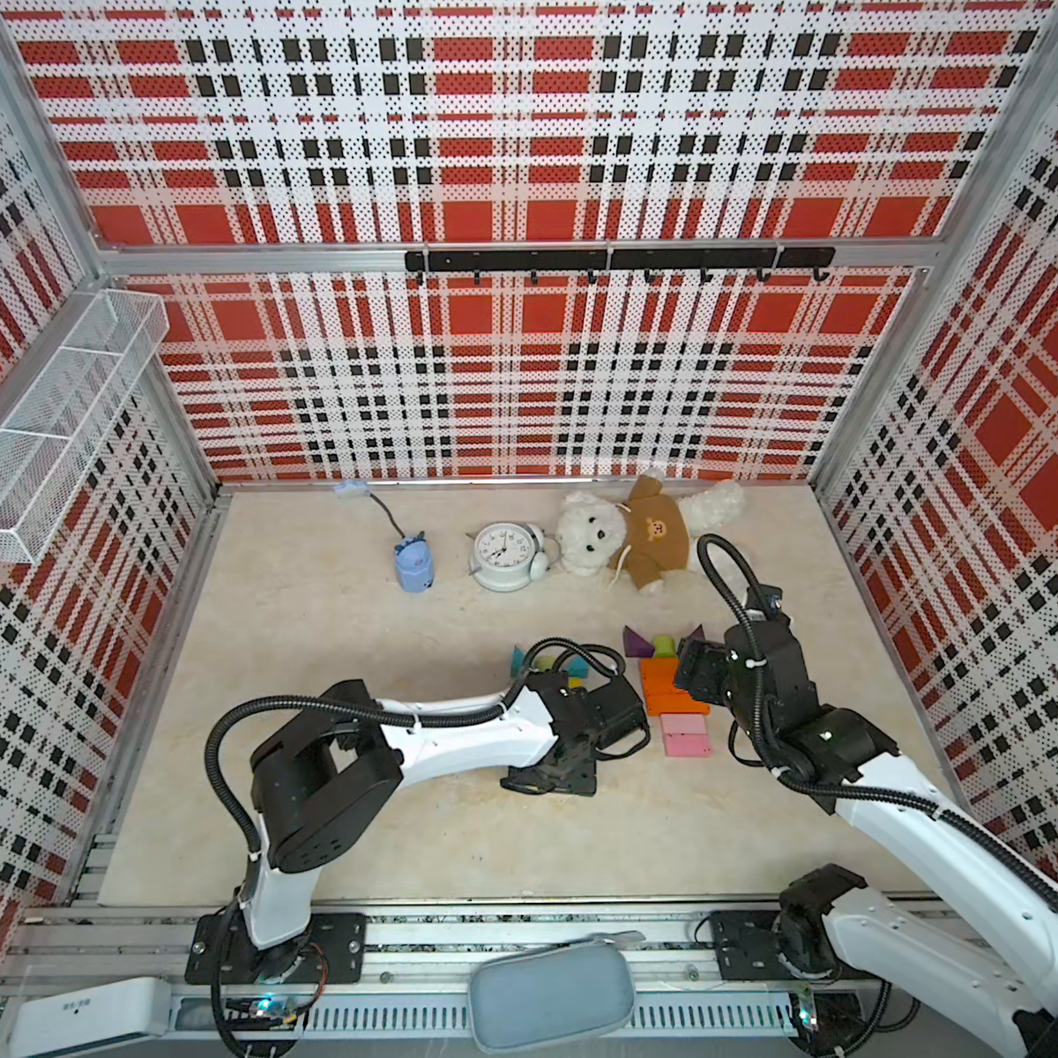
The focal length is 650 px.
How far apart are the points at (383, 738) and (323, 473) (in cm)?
87.2
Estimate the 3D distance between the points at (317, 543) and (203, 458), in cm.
28.0
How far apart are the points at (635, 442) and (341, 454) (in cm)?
56.4
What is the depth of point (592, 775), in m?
0.77
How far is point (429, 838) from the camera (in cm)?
83.5
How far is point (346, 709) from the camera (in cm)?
49.2
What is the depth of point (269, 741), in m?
0.51
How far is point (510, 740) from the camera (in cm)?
55.9
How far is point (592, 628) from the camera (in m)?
1.04
